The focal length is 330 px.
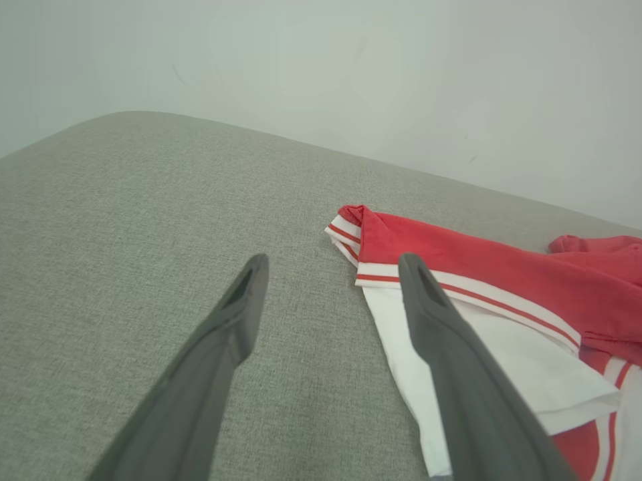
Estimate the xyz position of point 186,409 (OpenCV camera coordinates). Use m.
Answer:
(-0.026, 0.033, 0.062)

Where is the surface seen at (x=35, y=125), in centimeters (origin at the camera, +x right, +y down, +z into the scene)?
(-61.5, -24.8, 69.2)

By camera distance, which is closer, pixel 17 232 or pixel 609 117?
pixel 17 232

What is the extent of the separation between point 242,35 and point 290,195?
1.375 ft

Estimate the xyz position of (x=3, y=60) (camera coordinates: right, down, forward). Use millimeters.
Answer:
(-625, -356, 621)

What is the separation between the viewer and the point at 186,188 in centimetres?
30.2

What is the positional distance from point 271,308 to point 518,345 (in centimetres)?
16.6

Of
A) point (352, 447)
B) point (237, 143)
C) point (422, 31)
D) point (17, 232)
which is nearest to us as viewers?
point (352, 447)

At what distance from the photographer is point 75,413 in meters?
0.15

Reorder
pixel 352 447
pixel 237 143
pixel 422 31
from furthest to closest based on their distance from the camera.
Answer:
pixel 422 31
pixel 237 143
pixel 352 447

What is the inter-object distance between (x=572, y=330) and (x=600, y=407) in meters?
0.05

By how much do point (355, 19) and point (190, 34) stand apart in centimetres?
29.1

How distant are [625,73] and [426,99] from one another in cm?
35.5

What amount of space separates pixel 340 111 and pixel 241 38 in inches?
8.50

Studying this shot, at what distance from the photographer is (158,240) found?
9.62 inches

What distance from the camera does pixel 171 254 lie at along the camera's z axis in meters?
0.23

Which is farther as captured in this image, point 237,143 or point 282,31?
point 282,31

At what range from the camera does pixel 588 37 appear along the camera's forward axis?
52.3cm

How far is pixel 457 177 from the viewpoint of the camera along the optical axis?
67.5cm

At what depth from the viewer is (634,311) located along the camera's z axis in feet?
0.71

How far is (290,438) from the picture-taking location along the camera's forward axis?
0.16 meters

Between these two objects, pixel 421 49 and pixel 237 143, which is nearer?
pixel 237 143

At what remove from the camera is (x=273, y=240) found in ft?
0.86
